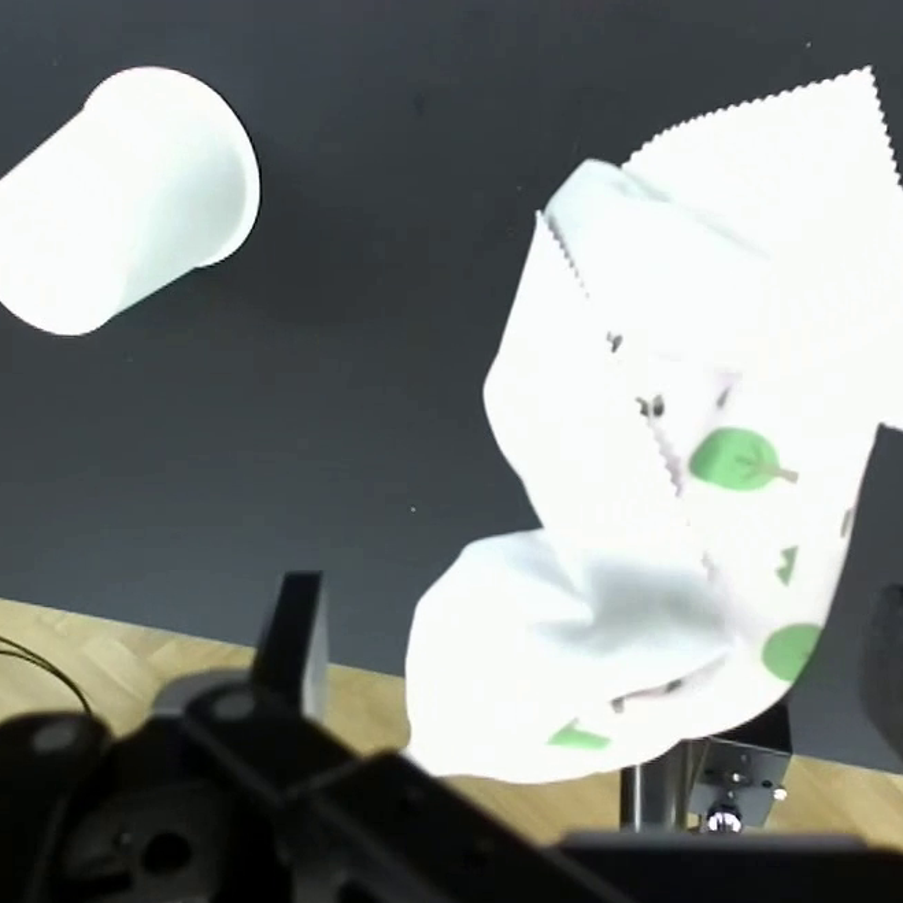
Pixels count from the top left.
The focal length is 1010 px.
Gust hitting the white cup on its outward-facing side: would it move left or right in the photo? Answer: right
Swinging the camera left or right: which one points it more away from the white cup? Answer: right
